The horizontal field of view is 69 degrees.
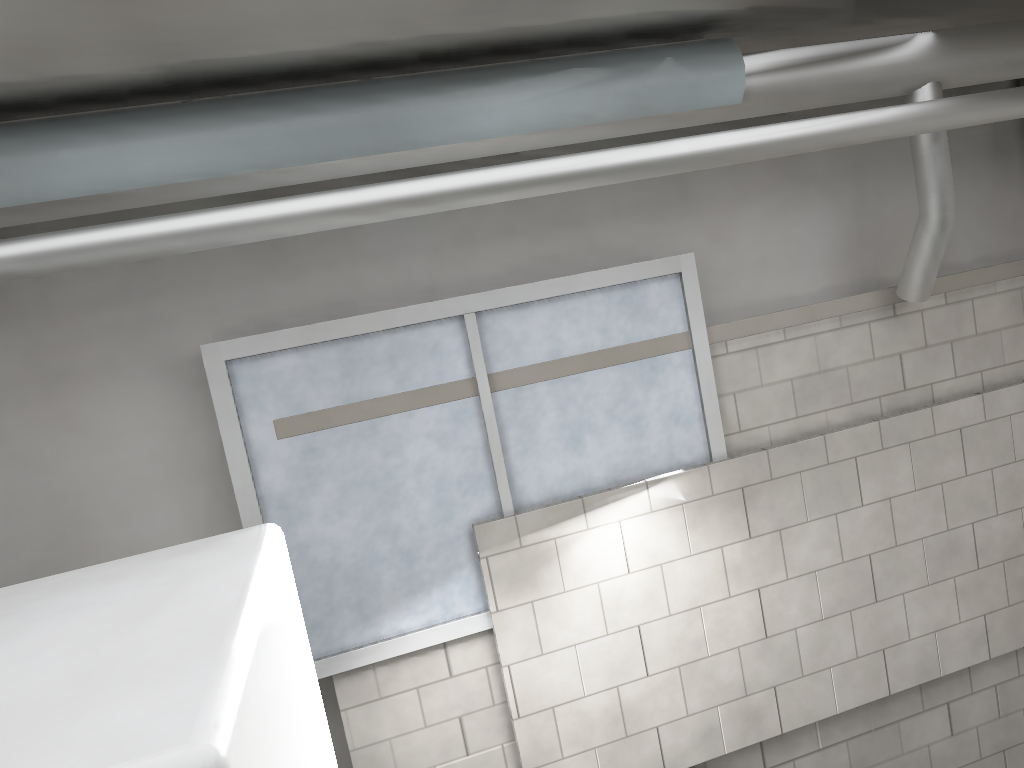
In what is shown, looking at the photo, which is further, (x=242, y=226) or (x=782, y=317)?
(x=782, y=317)

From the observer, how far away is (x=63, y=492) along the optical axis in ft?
4.728

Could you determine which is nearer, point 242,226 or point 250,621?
point 250,621

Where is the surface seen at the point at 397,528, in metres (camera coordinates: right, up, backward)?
(-0.233, -0.295, -1.517)

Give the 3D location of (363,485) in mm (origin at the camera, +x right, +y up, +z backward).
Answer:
(-298, -204, -1496)

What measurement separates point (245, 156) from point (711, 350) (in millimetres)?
1035

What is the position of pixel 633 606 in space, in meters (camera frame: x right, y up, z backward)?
(0.266, -0.487, -1.629)

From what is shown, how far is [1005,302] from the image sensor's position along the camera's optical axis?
184.8 cm

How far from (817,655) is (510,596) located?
770 millimetres

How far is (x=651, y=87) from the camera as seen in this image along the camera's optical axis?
133.0 cm

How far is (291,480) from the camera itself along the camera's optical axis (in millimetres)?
1462

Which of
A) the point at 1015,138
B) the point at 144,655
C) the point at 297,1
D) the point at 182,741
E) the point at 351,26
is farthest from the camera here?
the point at 1015,138

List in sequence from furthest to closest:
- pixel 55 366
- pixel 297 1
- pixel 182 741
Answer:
pixel 55 366 → pixel 297 1 → pixel 182 741

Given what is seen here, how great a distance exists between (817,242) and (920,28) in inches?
21.13

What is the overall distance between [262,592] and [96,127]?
793 mm

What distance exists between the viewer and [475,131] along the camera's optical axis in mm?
1275

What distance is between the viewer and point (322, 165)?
4.046ft

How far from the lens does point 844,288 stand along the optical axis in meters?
1.829

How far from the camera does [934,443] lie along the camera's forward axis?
5.884ft

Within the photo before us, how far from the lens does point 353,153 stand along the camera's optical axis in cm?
123.4

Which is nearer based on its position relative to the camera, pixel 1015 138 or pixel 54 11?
pixel 54 11

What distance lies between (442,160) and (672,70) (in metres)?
0.445

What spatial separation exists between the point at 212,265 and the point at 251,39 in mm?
526
